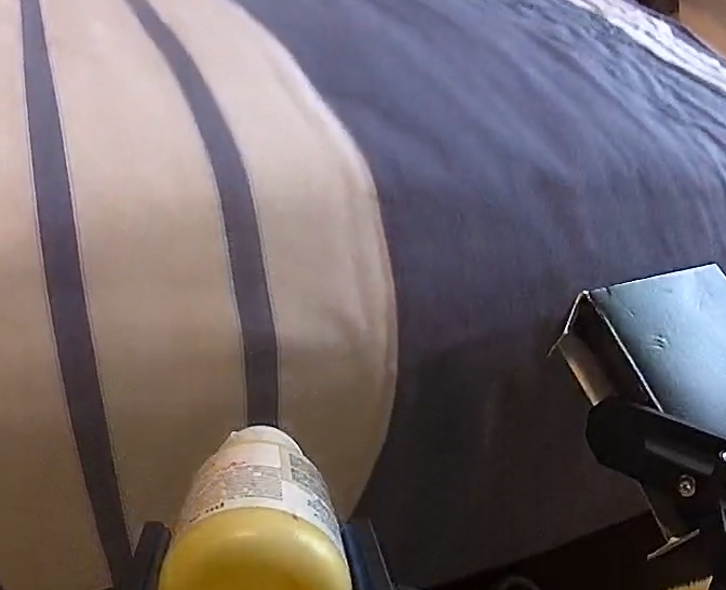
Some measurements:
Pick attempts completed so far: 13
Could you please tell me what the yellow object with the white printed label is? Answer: It looks like a plastic bottle.
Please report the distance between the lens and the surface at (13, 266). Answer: Roughly 165 millimetres from the viewpoint.
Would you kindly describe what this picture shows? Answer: A yellow bottle with a printed label sits between dark gripper jaws in front of a large surface draped in cream and dark grey striped fabric, with a pale blue boxy object and a black bracket at the right.
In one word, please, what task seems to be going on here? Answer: Grasping
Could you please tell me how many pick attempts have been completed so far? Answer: So far, 13 pick attempts have been completed.
